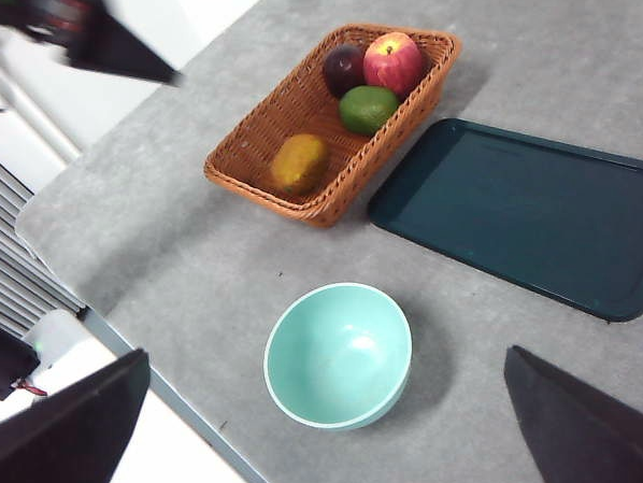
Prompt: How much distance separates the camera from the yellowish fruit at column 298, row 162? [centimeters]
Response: 52.5 cm.

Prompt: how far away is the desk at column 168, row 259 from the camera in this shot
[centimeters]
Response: 58.3 cm.

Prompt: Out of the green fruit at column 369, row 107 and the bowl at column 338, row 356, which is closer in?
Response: The bowl.

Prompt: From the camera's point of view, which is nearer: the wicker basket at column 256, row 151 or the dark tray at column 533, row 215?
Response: The dark tray.

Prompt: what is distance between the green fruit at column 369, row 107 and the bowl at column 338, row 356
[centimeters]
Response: 27.4 cm.

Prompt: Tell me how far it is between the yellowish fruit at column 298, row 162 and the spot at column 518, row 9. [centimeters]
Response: 38.0 cm.

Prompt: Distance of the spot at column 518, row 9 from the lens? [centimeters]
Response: 64.4 cm.

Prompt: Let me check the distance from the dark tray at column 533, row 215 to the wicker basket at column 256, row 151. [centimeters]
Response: 32.7 cm.

